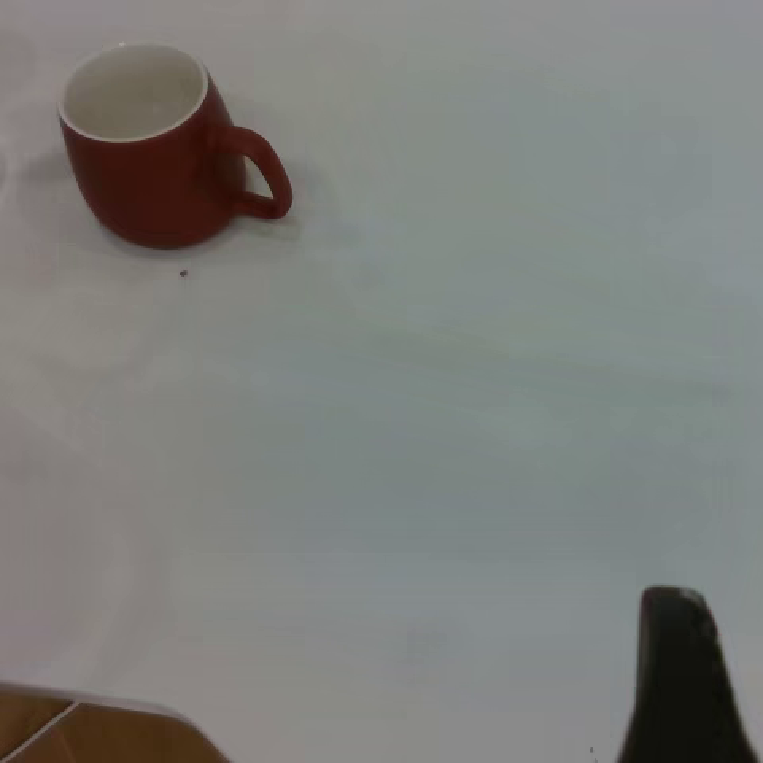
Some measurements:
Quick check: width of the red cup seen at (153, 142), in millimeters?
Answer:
89
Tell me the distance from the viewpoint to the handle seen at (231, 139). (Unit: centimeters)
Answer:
53.7
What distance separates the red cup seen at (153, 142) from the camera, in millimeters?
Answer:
508
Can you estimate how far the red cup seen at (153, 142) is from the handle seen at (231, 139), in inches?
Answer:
1.8
